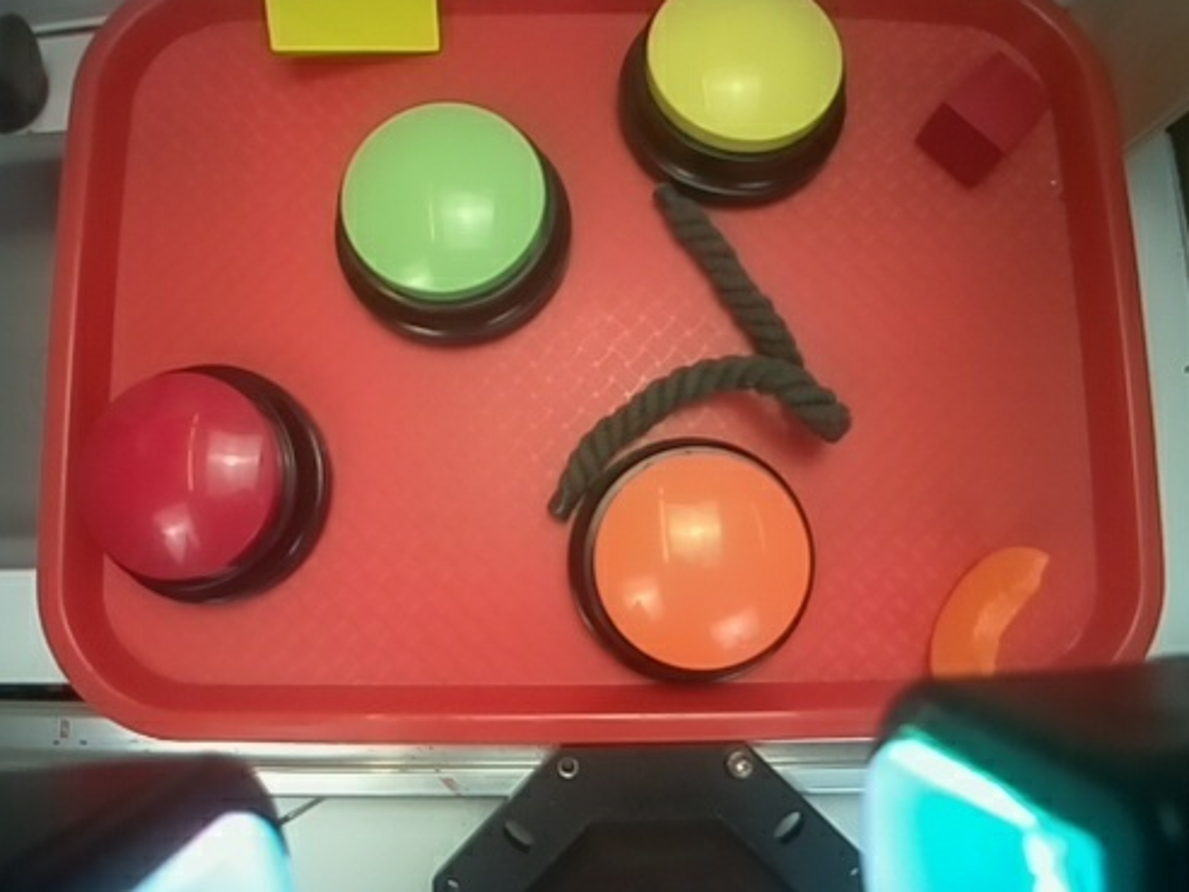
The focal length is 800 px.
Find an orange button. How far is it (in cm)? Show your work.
Location: (693, 555)
Edges: (570, 560), (813, 560)
Apparent span = 813 - 570 = 243 px
Actual span ≈ 8.1 cm
Depth = focal length × actual span / apparent span = 800 × 8.1 / 243 = 26.7 cm
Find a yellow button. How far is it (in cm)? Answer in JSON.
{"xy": [744, 66], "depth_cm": 27.3}
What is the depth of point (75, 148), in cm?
28.8
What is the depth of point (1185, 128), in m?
0.31
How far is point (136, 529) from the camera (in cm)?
25.7
